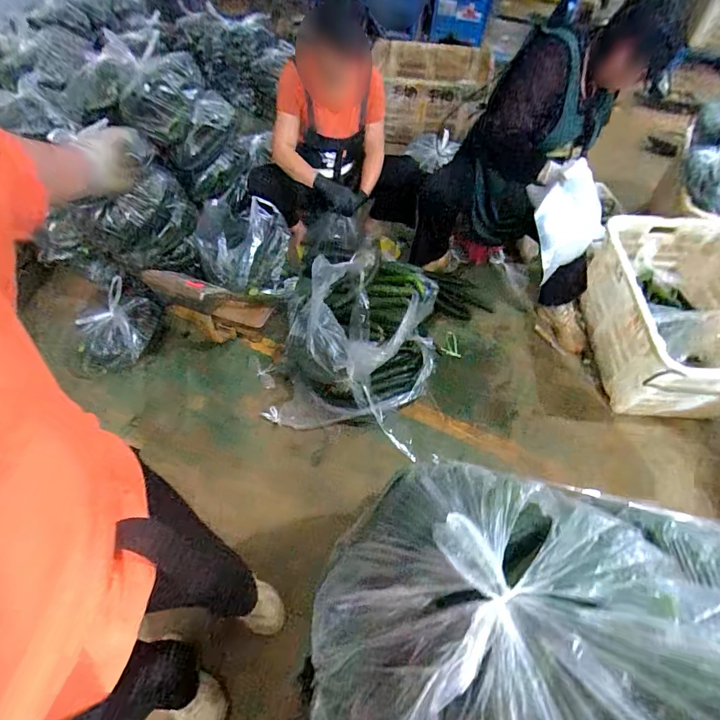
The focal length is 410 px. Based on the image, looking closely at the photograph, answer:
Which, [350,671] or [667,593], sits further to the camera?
[350,671]

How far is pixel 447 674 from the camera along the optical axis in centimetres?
32.9

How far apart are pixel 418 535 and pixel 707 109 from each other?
6.710 feet

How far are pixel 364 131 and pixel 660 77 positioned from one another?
932 mm

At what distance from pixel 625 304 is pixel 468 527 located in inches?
48.13

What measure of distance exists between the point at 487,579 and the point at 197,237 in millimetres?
1432

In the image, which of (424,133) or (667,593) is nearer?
(667,593)

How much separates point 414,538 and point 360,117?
1.501 metres

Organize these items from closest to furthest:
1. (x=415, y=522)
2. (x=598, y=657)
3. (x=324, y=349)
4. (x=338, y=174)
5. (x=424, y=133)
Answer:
(x=598, y=657), (x=415, y=522), (x=324, y=349), (x=338, y=174), (x=424, y=133)

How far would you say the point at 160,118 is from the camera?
54.47 inches

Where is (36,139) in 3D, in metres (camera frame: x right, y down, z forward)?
(-1.090, -0.742, 1.368)

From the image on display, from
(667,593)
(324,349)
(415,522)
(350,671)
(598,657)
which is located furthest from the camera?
(324,349)

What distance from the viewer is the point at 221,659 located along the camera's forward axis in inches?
39.99

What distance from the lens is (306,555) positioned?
1.166 meters

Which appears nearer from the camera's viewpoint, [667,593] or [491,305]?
[667,593]

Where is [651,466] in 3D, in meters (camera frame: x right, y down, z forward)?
(0.971, 0.353, 1.353)

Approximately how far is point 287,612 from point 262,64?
259.3 cm

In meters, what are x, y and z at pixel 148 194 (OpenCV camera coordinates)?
(-0.725, -0.569, 1.395)

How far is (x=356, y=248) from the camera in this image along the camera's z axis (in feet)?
5.773

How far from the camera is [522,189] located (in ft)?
4.982

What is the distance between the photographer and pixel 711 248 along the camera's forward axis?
143.1 centimetres

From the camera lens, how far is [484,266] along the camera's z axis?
179.4 centimetres

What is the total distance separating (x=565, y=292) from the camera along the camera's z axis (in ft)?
5.307
